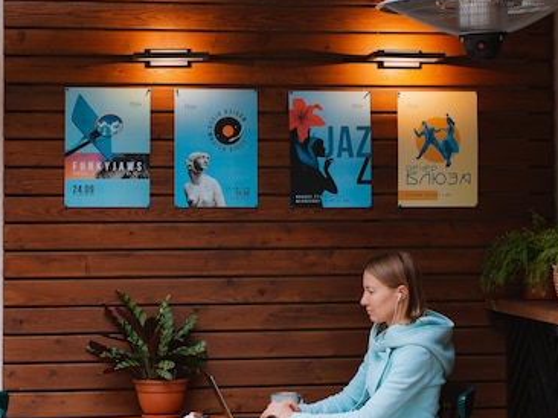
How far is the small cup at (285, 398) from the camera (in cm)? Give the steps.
Edge pixels: (270, 396), (302, 399)
True span: about 12.7 cm
Apparent span = sqrt((302 - 270)^2 + (399 - 396)^2) = 32 px
Focal length: about 1330 px
Distance = focal length * true span / apparent span = 1330 * 12.7 / 32 = 527.8 cm
